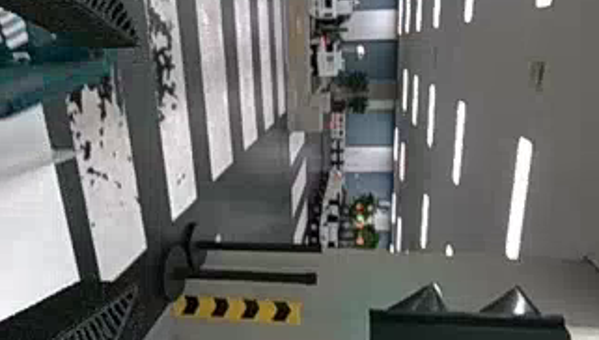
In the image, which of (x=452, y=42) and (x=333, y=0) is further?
(x=333, y=0)

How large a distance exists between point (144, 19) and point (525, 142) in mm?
3410

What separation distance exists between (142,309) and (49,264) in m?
1.858

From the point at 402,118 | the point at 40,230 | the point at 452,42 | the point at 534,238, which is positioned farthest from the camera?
the point at 402,118

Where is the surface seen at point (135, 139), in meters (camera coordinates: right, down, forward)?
(-0.837, -0.158, 2.036)

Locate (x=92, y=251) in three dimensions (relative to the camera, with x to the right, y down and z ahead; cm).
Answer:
(-88.9, 34.8, 171.1)

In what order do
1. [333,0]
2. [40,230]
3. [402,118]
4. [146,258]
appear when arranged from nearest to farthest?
[40,230]
[146,258]
[333,0]
[402,118]

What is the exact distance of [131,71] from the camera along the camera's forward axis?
1.986 meters

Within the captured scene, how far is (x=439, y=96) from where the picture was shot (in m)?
7.594

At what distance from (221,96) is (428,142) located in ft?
20.148

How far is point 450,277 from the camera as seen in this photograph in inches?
105.17

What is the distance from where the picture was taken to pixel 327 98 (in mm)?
8177

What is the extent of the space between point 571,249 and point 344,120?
11.081 metres

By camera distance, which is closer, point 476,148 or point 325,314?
point 325,314

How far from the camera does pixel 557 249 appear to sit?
322.7cm

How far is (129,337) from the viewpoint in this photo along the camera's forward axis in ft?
6.579

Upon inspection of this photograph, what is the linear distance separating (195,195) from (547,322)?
213.3 cm

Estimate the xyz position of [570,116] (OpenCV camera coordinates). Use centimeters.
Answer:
(201.6, -39.9, 304.1)

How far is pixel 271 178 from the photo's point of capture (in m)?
5.346

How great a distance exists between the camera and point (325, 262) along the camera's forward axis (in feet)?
9.568

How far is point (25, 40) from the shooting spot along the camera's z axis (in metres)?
0.332

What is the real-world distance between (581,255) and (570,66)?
1.386m

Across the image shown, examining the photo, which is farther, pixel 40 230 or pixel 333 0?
pixel 333 0
